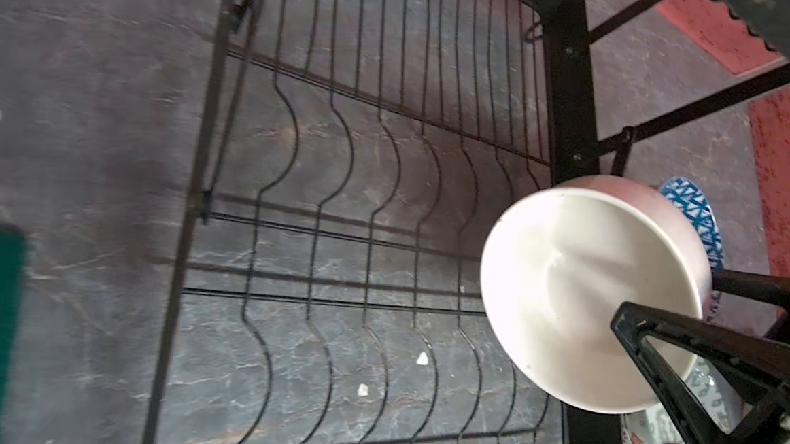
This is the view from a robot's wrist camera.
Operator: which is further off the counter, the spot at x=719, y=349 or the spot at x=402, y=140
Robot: The spot at x=719, y=349 is higher.
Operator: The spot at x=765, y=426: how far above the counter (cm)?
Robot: Its height is 19.6 centimetres.
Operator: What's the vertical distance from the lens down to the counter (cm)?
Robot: It's 27.8 centimetres up.
